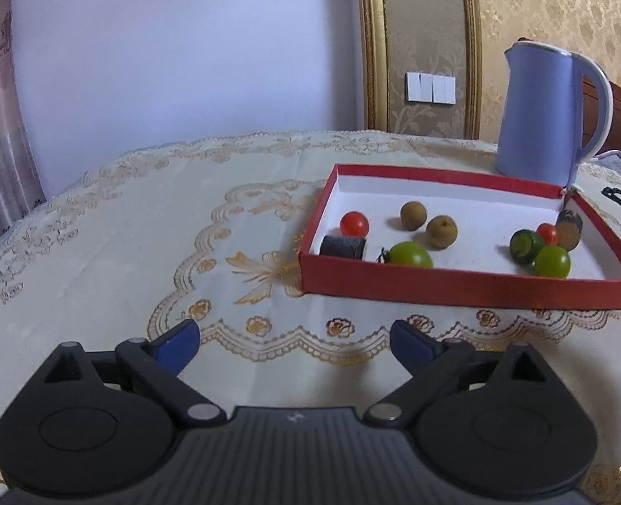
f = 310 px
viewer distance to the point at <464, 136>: 88.5 cm
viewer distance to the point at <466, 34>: 70.4 cm
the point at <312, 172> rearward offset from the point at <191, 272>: 17.9 cm
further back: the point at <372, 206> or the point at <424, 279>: the point at <372, 206>
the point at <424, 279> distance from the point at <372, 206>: 15.2 cm
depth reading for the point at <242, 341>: 18.3 cm
